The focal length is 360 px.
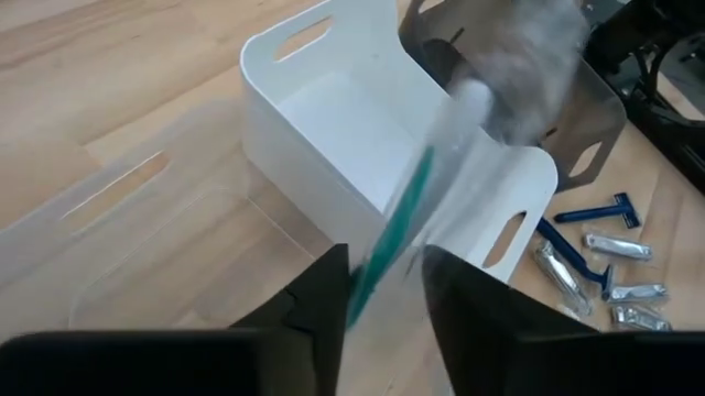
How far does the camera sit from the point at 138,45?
252 millimetres

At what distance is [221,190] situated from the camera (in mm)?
235

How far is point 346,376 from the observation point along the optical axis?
208 mm

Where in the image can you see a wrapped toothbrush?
(387, 244)

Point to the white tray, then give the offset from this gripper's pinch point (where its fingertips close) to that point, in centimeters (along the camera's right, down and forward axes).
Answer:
(364, 143), offset (-0.3, -6.5, 17.3)

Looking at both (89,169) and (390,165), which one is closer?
(89,169)

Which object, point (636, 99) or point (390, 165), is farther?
point (636, 99)

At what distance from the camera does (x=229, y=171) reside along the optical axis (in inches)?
9.53

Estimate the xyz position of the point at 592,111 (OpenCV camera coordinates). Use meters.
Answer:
(0.224, -0.085, 0.334)

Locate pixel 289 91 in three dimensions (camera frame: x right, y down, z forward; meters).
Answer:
(-0.050, -0.083, 0.270)

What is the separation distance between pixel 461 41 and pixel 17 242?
398 millimetres

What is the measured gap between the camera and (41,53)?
0.22 metres

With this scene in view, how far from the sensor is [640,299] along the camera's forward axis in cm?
34.3

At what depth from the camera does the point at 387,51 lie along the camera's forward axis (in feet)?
0.91

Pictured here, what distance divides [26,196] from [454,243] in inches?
10.59

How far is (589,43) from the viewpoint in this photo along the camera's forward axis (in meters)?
0.46

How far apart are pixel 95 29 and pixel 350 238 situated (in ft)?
0.75

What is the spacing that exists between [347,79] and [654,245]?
384 millimetres

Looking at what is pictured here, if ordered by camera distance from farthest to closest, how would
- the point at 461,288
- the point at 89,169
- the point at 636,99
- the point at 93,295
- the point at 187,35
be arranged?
the point at 636,99 > the point at 187,35 > the point at 89,169 > the point at 93,295 > the point at 461,288
